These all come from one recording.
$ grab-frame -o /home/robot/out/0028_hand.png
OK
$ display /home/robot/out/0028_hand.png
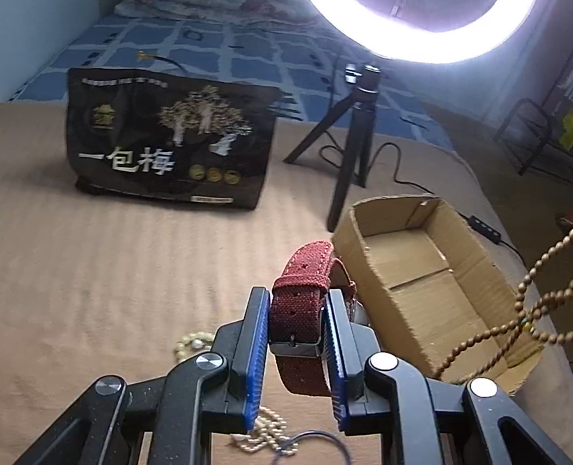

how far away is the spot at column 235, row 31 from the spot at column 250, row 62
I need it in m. ~0.239 m
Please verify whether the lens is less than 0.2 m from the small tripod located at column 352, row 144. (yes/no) no
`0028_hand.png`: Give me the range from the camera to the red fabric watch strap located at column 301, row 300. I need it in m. ~0.112 m
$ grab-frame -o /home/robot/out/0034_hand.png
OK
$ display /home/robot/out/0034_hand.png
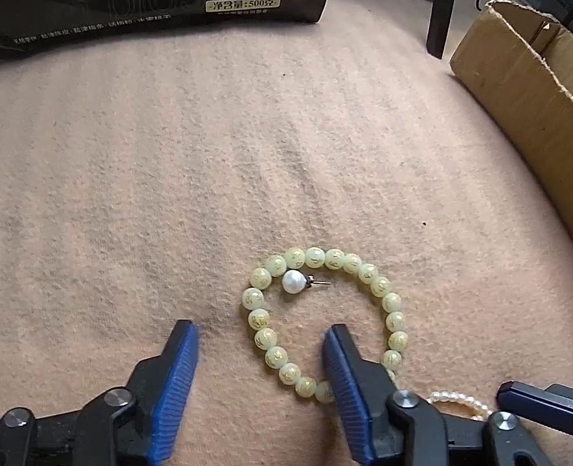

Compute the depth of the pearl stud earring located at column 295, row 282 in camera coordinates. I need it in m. ~0.126 m
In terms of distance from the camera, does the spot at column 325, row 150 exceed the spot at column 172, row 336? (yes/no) yes
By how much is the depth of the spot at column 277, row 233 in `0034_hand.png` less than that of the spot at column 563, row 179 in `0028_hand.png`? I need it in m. 1.673 m
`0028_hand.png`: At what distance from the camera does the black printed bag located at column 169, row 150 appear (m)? ~0.338 m
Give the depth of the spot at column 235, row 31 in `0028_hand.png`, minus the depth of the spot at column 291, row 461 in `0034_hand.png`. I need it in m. 0.763 m
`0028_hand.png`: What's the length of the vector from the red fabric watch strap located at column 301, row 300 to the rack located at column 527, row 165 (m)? ~2.000 m
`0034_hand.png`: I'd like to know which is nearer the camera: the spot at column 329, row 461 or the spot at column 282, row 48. the spot at column 329, row 461
